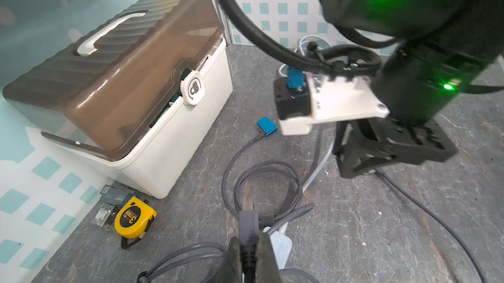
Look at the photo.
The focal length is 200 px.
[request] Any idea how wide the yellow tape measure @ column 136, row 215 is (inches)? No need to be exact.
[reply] 2 inches
